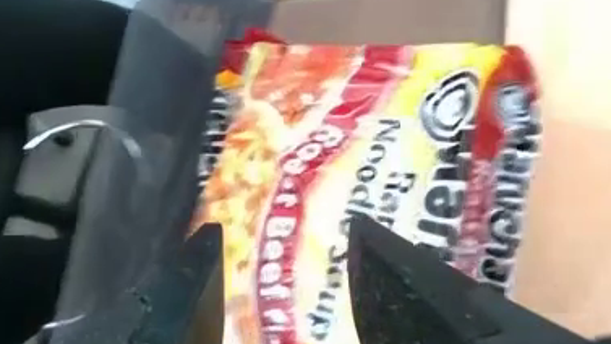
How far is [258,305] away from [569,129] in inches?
5.64

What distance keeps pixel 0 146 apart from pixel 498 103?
0.692 meters

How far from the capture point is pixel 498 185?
0.156 m

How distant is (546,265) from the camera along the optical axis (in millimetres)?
210

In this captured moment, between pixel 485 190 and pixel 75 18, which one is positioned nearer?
pixel 485 190

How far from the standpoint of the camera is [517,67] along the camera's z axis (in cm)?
16.0

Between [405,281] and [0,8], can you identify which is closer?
[405,281]

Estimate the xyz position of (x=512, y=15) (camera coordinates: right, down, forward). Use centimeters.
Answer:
(9.1, -7.0, 24.6)

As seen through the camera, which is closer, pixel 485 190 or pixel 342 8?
pixel 485 190

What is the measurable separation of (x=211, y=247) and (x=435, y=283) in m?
0.037

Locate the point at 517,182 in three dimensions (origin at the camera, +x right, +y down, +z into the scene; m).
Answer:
(0.059, 0.003, 0.157)

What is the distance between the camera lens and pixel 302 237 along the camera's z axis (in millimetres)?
171

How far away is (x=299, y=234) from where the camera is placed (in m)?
0.172

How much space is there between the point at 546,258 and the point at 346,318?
0.314ft

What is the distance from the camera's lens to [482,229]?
0.153 metres

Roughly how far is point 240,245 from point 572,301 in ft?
0.399

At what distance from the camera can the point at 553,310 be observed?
20.5 cm

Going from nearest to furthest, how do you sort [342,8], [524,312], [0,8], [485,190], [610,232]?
[524,312], [485,190], [610,232], [342,8], [0,8]

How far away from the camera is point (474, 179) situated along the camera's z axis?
0.504 feet

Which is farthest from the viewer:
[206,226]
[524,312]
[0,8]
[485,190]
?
[0,8]

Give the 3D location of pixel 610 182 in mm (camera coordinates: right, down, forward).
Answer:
(112, 4, 212)

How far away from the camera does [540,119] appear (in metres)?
0.228
